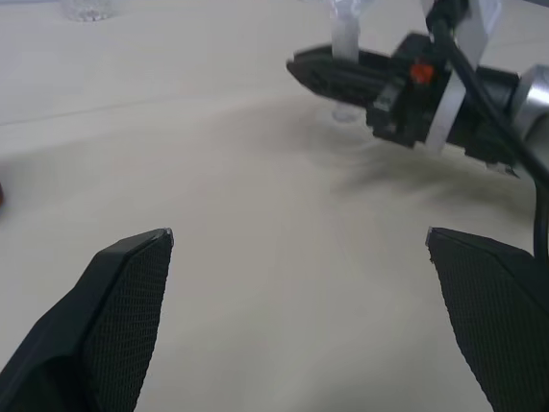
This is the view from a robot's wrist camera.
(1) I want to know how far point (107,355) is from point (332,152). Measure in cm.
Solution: Straight line: 25.0cm.
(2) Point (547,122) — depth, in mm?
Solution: The depth is 200mm.
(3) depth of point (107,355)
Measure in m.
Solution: Close to 0.064m.
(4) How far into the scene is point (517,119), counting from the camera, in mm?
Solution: The camera is 205mm from point (517,119).
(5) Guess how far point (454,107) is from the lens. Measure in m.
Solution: Somewhere near 0.207m.
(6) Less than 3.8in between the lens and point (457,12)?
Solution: nope
